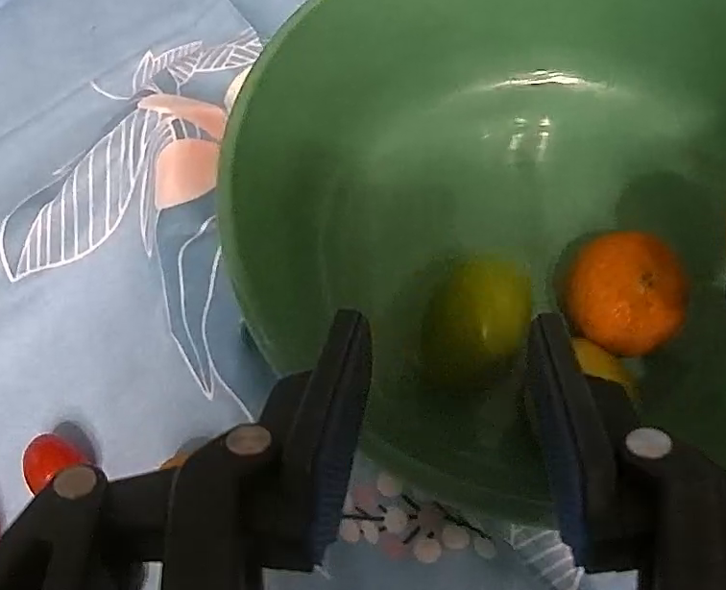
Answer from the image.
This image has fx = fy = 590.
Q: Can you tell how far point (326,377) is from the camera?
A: ~100 millimeters
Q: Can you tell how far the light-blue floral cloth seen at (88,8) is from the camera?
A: ~317 millimeters
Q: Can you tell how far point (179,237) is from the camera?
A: ~202 millimeters
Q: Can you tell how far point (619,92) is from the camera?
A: ~224 millimeters
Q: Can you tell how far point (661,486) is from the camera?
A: ~68 millimeters
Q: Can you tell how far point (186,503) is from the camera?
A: ~72 millimeters
